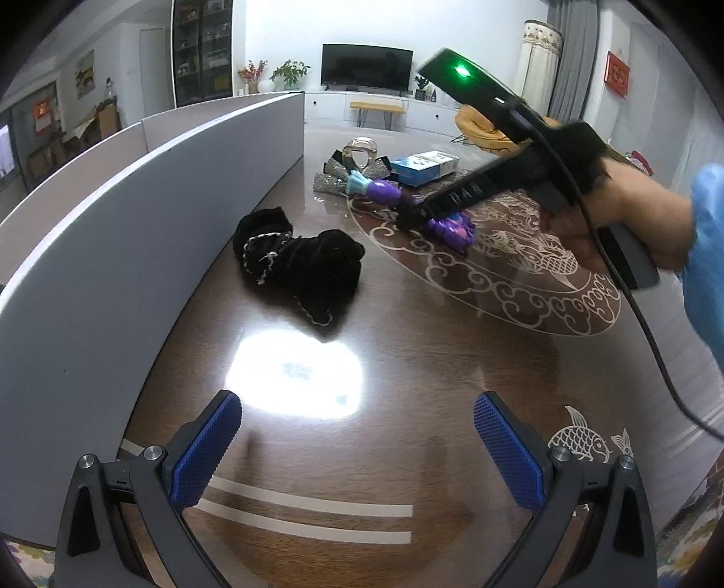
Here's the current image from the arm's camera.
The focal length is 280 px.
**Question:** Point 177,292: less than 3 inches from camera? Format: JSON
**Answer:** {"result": false}

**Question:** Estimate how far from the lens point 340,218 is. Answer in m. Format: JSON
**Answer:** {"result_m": 0.248}

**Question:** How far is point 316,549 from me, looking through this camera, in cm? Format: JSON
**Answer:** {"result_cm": 8.9}

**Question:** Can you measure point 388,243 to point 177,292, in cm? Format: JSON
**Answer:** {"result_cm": 16.9}

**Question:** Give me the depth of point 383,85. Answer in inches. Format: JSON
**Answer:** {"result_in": 82.6}

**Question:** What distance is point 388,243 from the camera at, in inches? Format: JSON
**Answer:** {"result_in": 9.0}

